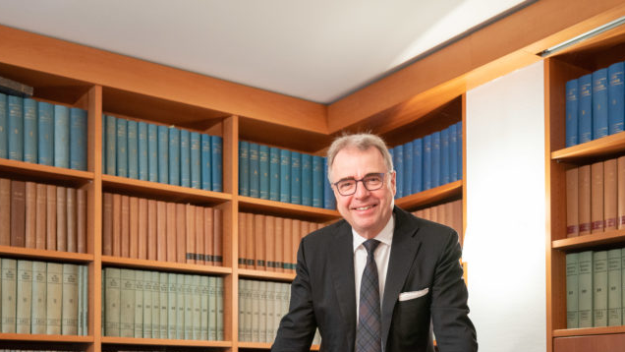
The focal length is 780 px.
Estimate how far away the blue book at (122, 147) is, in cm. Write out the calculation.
Opposite edges: (121, 118), (121, 176)
Actual size: about 28.0 cm
Apparent size = 176 - 118 = 58 px
Distance from the camera = focal length * actual size / apparent size = 780 * 28.0 / 58 = 376.6 cm
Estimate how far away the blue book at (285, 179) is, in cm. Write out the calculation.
Opposite edges: (285, 149), (285, 202)
Actual size: about 28.7 cm
Apparent size = 202 - 149 = 53 px
Distance from the camera = focal length * actual size / apparent size = 780 * 28.7 / 53 = 422.4 cm
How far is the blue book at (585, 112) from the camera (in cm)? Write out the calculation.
Opposite edges: (585, 75), (585, 142)
Actual size: about 27.6 cm
Apparent size = 142 - 75 = 67 px
Distance from the camera = focal length * actual size / apparent size = 780 * 27.6 / 67 = 321.3 cm
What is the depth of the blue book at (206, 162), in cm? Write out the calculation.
Opposite edges: (205, 134), (206, 190)
Actual size: about 28.9 cm
Apparent size = sqrt((206 - 205)^2 + (190 - 134)^2) = 56 px
Distance from the camera = focal length * actual size / apparent size = 780 * 28.9 / 56 = 402.5 cm
